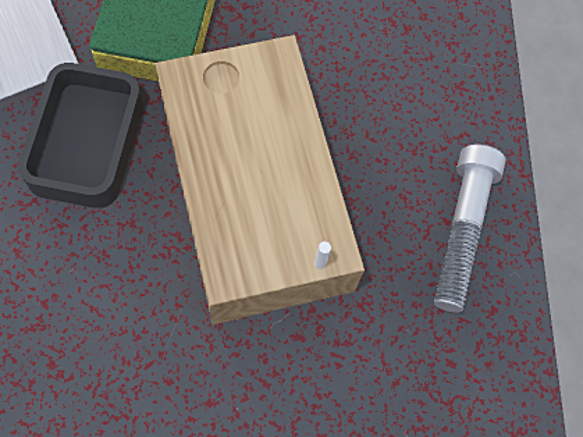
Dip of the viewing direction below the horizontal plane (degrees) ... 70°
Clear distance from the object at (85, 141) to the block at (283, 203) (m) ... 0.014 m
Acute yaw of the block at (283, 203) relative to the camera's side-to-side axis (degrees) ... 76°
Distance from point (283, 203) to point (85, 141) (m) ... 0.161 m
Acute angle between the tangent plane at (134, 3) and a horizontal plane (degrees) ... 0°
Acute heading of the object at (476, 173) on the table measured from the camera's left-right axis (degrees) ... 74°
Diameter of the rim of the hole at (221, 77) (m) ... 0.025 m
